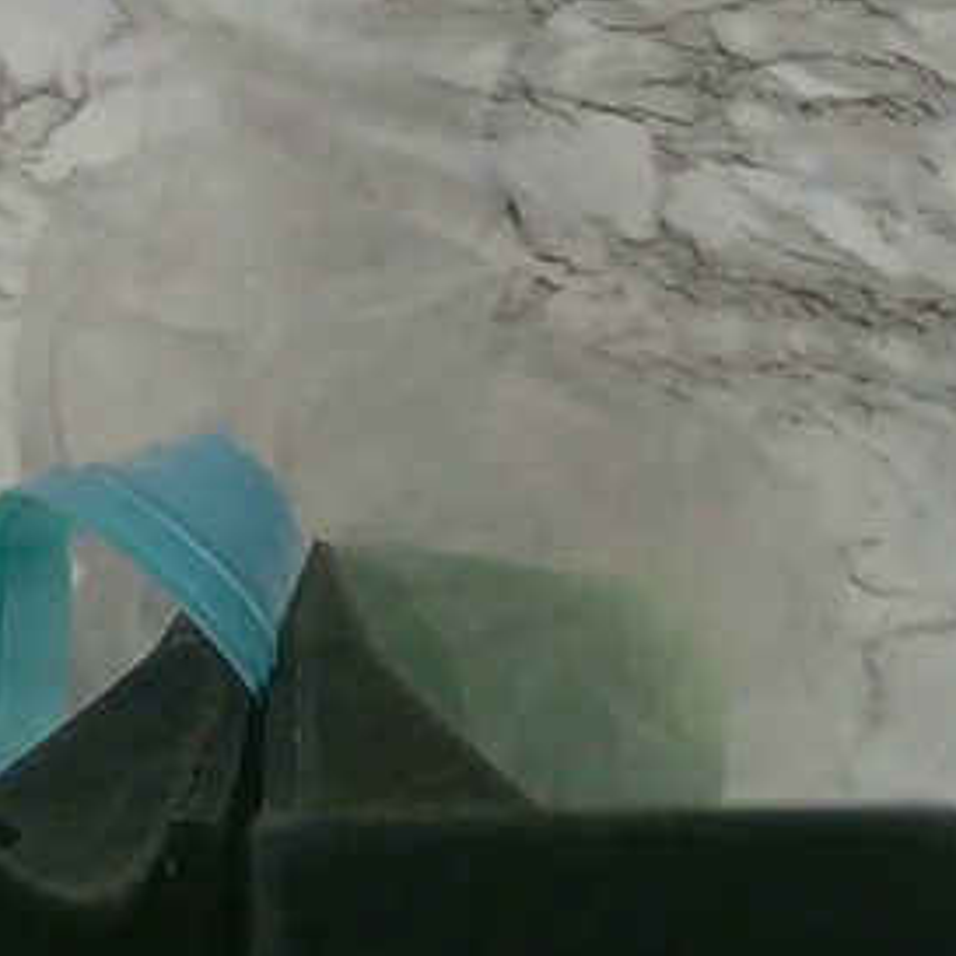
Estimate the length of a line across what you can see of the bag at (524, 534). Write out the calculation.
Physical span ≈ 25.6 cm
Edge pixels: (47, 230), (806, 714)
Apparent span = √((806 − 47)² + (714 − 230)²) = 900 px
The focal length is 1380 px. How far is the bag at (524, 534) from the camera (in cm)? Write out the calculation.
Distance = focal length × physical span ÷ apparent span = 1380 × 25.6 ÷ 900 = 39.3 cm
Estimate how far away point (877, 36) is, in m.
0.314
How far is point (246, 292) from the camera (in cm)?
38.7
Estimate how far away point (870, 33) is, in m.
0.314
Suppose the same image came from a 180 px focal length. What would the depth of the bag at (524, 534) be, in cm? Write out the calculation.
Distance = focal length × physical span ÷ apparent span = 180 × 25.6 ÷ 900 = 5.1 cm
